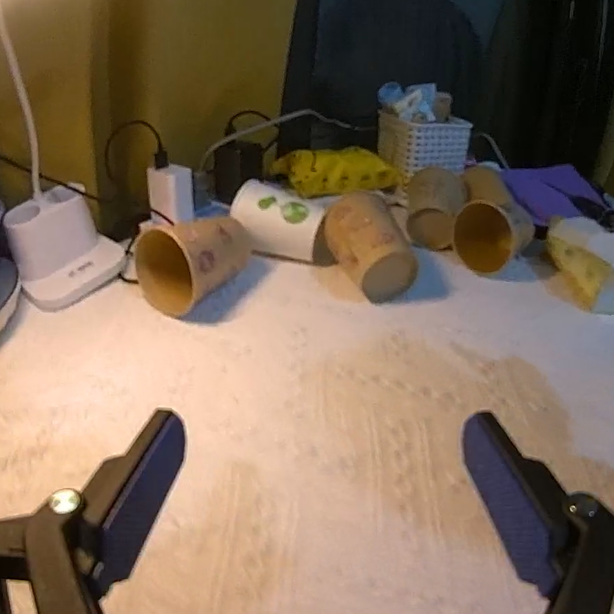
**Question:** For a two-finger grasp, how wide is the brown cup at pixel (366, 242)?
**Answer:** About 0.059 m

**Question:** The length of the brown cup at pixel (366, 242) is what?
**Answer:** About 0.100 m

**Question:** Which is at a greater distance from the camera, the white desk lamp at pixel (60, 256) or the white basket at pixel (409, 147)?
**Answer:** The white basket

